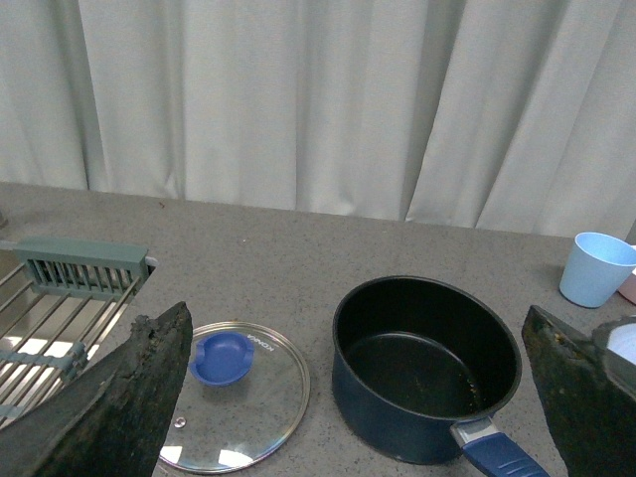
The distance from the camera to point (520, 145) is 59.6 cm.
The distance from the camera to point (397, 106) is 58.6 cm.
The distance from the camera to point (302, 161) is 67.3 cm.
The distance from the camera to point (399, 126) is 60.2 cm.
